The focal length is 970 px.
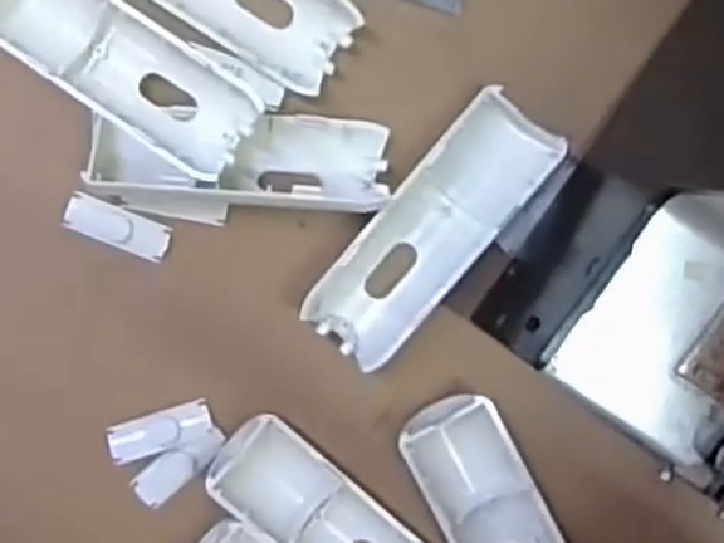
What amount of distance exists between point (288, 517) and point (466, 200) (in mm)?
120

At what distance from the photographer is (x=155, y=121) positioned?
30.0cm

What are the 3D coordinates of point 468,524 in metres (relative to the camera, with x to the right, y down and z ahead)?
(0.034, 0.084, 0.332)

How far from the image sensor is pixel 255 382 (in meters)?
0.328

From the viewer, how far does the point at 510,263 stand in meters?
0.328

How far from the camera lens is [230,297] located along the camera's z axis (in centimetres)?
32.5

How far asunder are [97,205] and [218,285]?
4.9cm

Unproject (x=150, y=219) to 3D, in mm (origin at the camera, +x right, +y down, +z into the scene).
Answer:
(-71, -17, 318)

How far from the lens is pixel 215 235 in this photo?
0.322 m

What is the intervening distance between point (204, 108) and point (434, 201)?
82 mm

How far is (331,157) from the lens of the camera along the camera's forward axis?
321 mm

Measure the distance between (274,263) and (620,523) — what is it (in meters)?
0.148

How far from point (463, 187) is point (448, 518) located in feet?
0.353

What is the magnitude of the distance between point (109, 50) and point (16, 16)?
32 mm

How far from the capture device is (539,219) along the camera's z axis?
1.074 feet

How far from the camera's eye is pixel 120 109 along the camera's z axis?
0.297 m

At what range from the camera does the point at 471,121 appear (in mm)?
319

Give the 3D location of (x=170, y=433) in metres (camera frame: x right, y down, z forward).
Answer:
(-0.065, 0.054, 0.321)
